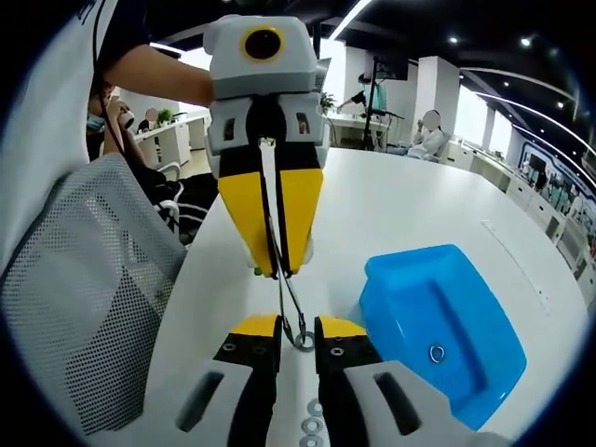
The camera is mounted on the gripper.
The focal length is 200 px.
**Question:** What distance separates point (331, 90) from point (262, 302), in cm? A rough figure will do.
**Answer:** 424 cm

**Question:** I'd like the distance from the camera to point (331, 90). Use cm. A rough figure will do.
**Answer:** 325 cm

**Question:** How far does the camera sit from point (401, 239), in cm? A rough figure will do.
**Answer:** 25 cm

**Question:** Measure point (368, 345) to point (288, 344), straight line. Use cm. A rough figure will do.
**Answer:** 9 cm

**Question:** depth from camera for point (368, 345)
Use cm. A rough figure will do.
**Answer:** 7 cm

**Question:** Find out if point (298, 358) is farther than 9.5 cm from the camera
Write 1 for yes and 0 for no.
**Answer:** 1

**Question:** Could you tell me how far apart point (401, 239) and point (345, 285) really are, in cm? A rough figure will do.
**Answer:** 12 cm

